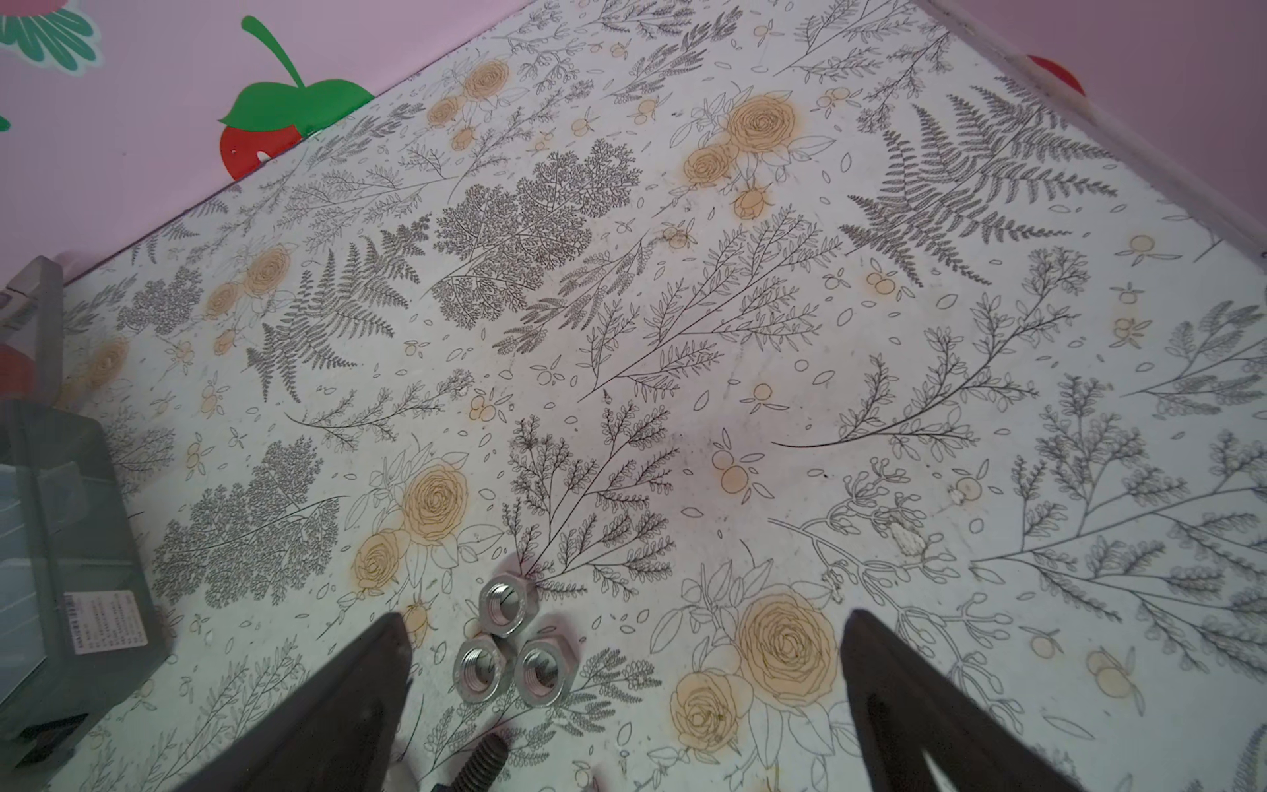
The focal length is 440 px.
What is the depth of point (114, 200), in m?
0.40
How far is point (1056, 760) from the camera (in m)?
0.15
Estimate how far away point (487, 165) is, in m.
0.32
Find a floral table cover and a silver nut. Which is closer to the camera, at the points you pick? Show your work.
Floral table cover: pixel (701, 317), depth ≈ 24.0 cm
Silver nut: pixel (508, 598), depth ≈ 21.2 cm
Compare the depths: 21.2 < 24.0
Answer: silver nut
